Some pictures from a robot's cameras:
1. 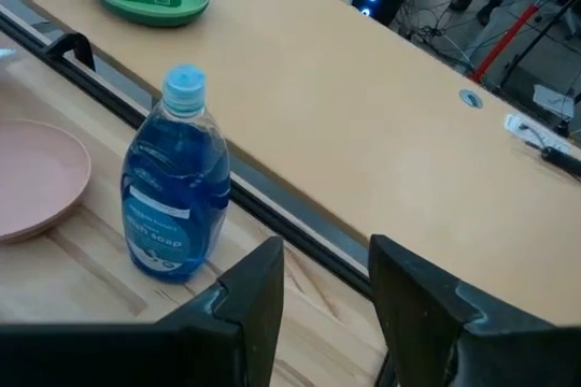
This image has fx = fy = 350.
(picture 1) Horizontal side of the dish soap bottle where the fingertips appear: right
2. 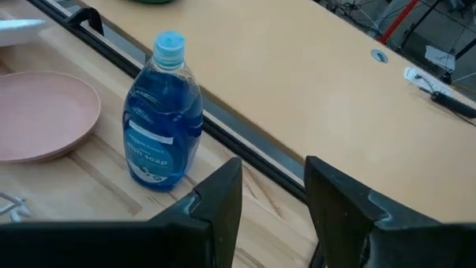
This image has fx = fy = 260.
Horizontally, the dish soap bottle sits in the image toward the left.
